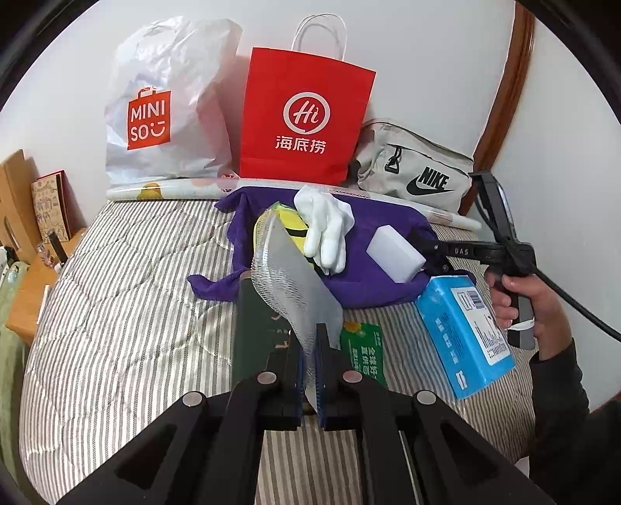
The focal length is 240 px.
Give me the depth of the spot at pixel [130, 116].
248 mm.
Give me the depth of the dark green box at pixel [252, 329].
175 mm.
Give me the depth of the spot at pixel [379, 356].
248 mm.
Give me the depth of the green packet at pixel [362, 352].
247 mm.
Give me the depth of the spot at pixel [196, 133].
308 mm.
